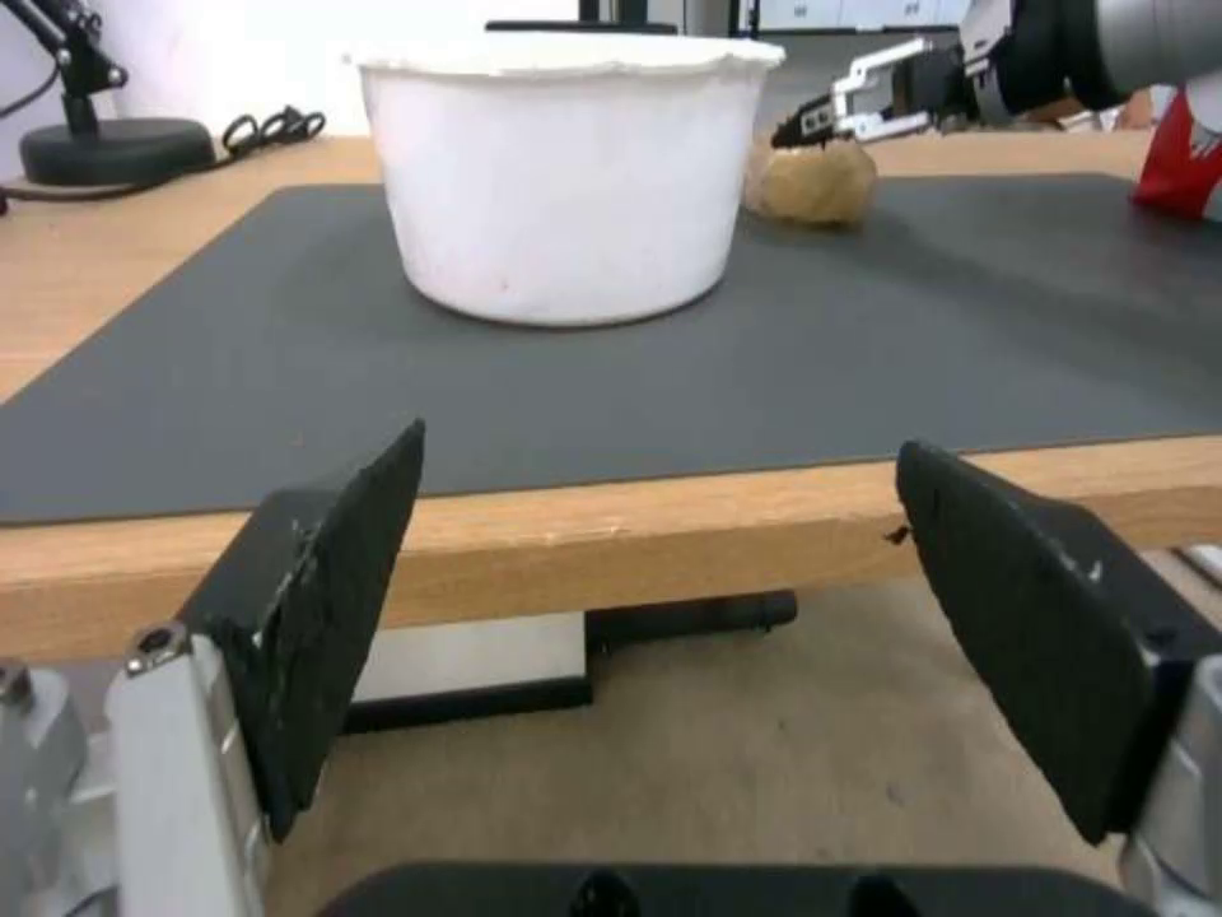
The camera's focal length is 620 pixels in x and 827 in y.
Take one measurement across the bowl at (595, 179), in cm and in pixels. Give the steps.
Real span ~ 18.6 cm
Edge pixels: (382, 179), (744, 179)
Apparent span = 744 - 382 = 362 px
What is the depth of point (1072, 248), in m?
0.431
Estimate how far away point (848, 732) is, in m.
1.112
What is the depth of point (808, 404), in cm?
26.8
